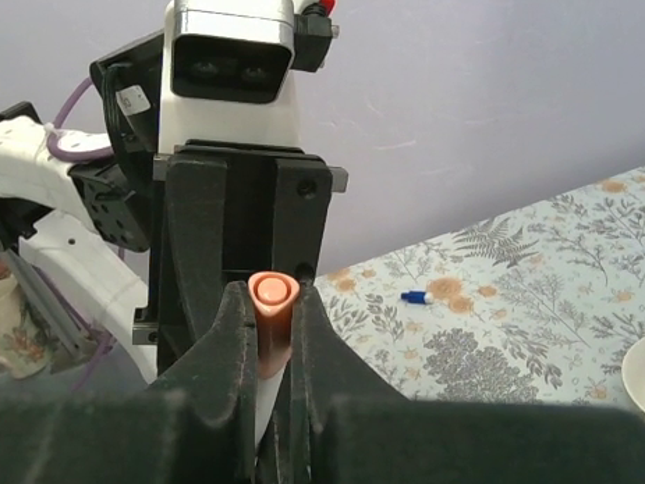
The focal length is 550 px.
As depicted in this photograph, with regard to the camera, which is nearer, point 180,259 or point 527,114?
point 180,259

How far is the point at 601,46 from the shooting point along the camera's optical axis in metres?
0.769

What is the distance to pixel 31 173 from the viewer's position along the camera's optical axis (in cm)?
40.9

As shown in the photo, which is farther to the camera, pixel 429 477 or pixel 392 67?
pixel 392 67

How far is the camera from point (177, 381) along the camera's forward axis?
0.082 metres

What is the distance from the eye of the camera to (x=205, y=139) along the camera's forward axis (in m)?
0.218

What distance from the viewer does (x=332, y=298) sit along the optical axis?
77.6cm

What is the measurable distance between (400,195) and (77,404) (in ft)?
2.664

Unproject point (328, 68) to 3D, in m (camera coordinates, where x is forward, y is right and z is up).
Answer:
(0.720, 0.007, 0.229)

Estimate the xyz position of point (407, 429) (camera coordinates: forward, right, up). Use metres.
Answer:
(0.034, 0.005, -0.012)

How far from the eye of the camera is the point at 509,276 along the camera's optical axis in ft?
2.344

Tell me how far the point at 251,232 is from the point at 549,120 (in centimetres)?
71.1

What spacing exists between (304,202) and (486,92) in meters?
0.641

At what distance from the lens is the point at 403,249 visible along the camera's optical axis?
0.827 metres

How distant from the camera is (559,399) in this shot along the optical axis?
21.54 inches

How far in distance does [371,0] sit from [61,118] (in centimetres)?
40.4

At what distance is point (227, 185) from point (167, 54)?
53 millimetres

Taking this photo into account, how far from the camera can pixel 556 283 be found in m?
0.681

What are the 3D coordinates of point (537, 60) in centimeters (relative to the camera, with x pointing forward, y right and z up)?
(76.3, 29.3, 25.0)

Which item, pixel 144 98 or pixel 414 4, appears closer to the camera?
pixel 144 98

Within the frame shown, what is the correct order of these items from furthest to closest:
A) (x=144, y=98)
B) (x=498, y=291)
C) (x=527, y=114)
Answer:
(x=527, y=114) > (x=498, y=291) > (x=144, y=98)

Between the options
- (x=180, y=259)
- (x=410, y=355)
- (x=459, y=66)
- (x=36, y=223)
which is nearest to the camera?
(x=180, y=259)
